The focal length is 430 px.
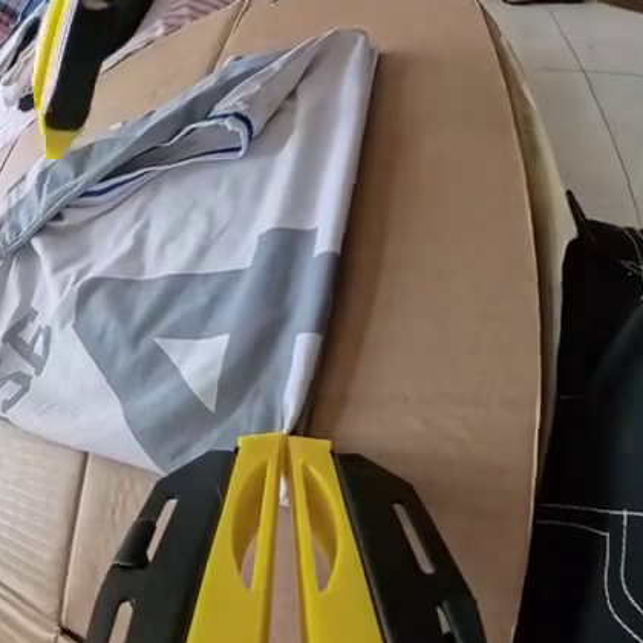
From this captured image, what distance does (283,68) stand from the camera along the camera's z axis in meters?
0.381

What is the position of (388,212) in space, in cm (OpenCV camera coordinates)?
(4.6, -7.6, 29.8)

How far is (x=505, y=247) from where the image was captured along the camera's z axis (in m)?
0.257

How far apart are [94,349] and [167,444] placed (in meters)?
0.121

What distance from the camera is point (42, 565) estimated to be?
0.878 feet

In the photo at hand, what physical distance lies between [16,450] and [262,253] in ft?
1.006

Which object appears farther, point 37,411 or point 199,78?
point 199,78

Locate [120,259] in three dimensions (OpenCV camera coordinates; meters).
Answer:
(-0.177, -0.063, 0.364)

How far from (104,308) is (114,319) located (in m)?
0.018

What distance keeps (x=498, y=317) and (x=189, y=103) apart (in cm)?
35.8

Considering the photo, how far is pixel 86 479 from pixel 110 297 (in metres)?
0.154

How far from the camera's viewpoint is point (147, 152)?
41.6 centimetres

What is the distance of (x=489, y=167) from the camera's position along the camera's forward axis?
28.9 centimetres

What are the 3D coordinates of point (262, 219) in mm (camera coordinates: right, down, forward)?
(-42, -76, 319)

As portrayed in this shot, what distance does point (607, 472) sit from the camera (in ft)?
0.648

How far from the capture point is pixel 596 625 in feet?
0.527

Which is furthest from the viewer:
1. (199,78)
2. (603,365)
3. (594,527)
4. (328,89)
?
(199,78)

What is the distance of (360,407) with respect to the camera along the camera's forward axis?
0.791ft

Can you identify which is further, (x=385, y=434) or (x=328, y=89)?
(x=328, y=89)

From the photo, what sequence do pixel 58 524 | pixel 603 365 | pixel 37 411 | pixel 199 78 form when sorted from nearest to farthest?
pixel 603 365 → pixel 58 524 → pixel 37 411 → pixel 199 78

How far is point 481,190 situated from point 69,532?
39.5 centimetres

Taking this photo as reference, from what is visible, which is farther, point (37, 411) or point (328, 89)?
point (328, 89)

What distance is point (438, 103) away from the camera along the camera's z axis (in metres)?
0.334
